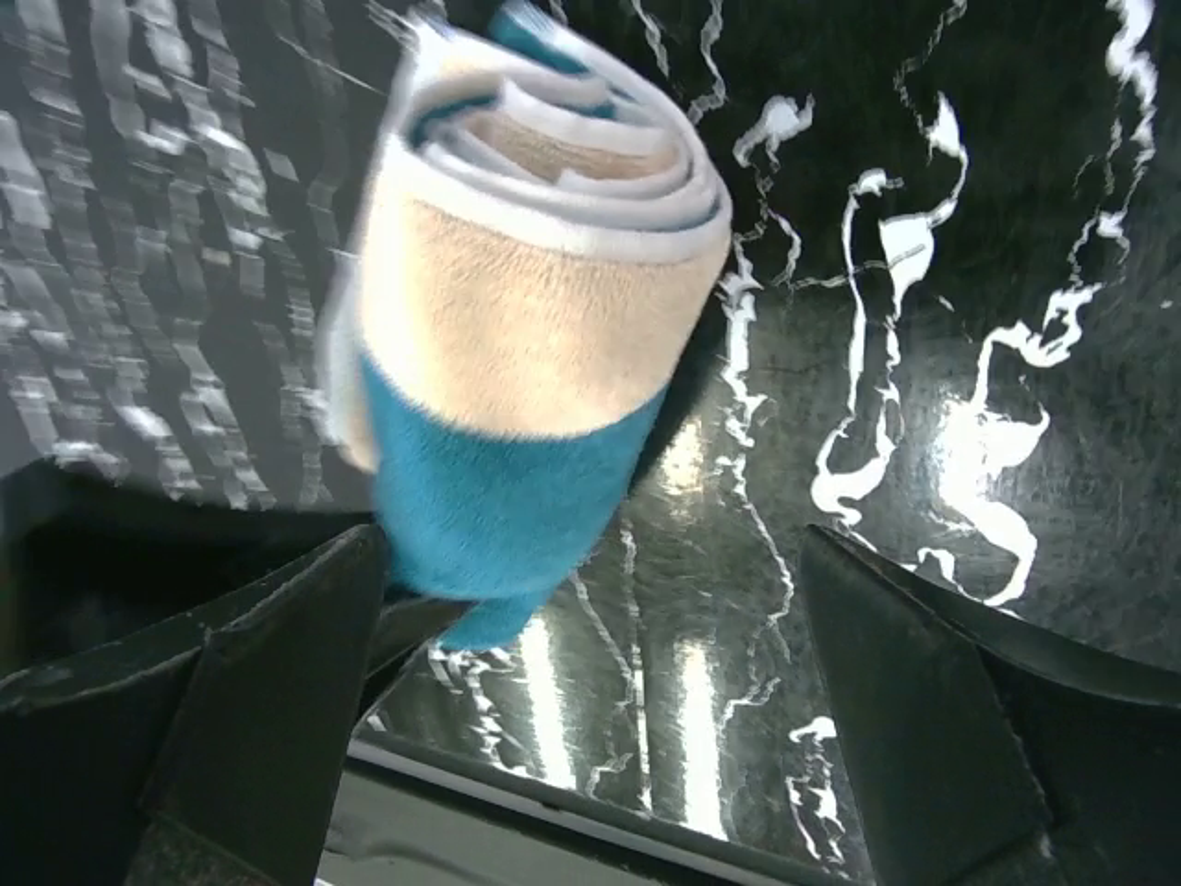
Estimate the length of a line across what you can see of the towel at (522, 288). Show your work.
Physical size ≈ 16.1 cm
Endpoints: (432, 594), (595, 46)
Apparent size = sqrt((595 - 432)^2 + (594 - 46)^2) = 572 px
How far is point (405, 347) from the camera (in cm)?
16.2
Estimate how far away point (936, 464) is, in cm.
21.4
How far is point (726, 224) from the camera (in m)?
0.167
